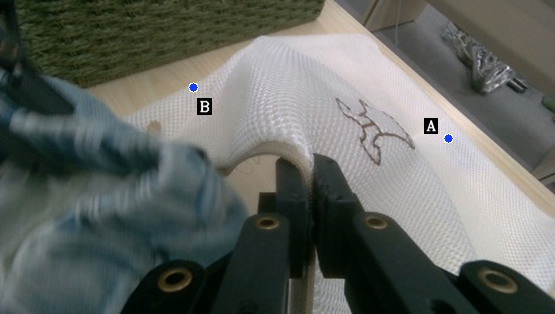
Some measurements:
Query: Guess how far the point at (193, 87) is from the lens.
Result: 28.7 cm.
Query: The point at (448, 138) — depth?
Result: 34.9 cm.
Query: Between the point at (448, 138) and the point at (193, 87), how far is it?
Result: 30.6 cm.
